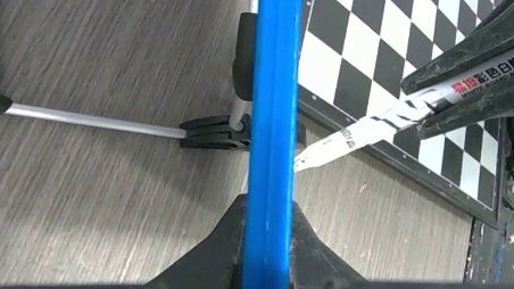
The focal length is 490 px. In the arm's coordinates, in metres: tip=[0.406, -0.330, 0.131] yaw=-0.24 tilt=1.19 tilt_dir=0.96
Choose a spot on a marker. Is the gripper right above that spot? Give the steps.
Marker: pixel (376, 128)
Spot straight below the gripper: (110, 215)
Error right in the picture ~ 0.040 m
Error up in the picture ~ 0.027 m
Picture right, in the arm's axes = (cos(yaw), sin(yaw)) = (cos(-0.24), sin(-0.24)) = (0.971, -0.238)
Picture up, in the arm's axes = (-sin(yaw), cos(yaw)) = (0.238, 0.971)
Move = error right * picture right + error up * picture up = 0.040 * (0.971, -0.238) + 0.027 * (0.238, 0.971) = (0.045, 0.017) m
New position = tip + move = (0.406, -0.330) + (0.045, 0.017) = (0.451, -0.313) m
Length of the move = sqrt(0.045**2 + 0.017**2) = 0.048 m
Lined up (within 0.02 m)? 0.048 >= 0.02, so no
